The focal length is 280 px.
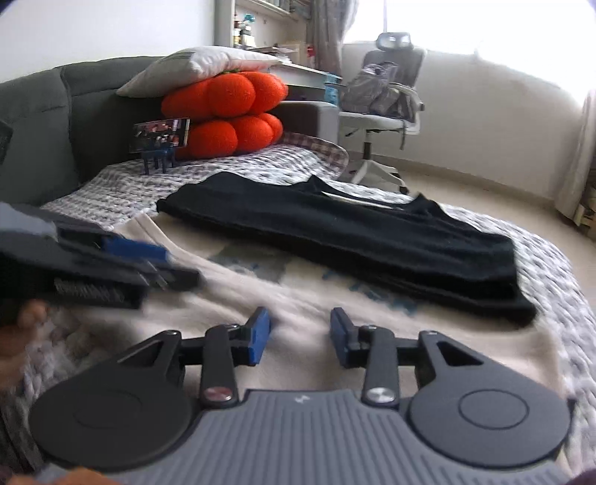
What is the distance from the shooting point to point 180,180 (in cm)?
49.9

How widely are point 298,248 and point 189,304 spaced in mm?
105

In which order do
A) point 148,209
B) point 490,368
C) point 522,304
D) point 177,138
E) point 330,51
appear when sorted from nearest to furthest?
point 490,368 → point 522,304 → point 148,209 → point 177,138 → point 330,51

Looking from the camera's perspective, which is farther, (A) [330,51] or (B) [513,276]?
(A) [330,51]

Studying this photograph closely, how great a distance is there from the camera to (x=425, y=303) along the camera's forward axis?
182mm

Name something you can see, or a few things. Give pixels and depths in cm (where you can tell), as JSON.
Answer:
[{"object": "black shirt", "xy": [357, 238], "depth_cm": 23.6}, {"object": "office chair", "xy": [410, 62], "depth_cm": 133.1}, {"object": "white pillow", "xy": [197, 67], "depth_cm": 52.7}, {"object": "grey headboard", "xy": [67, 112]}]

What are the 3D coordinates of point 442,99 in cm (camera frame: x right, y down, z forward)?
(111.1, -115.3, 171.3)

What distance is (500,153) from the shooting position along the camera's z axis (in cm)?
166.5

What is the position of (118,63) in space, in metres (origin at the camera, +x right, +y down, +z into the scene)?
(-0.639, -0.651, 0.660)

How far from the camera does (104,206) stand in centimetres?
41.5

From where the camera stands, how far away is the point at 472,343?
14.3cm

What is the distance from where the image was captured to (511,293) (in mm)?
162

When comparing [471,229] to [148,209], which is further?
[148,209]

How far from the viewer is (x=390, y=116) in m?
1.414

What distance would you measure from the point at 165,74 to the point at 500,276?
789 millimetres

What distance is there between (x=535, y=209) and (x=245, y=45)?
234.1 centimetres

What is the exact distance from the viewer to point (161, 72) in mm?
559

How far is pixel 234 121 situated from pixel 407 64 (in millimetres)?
1349
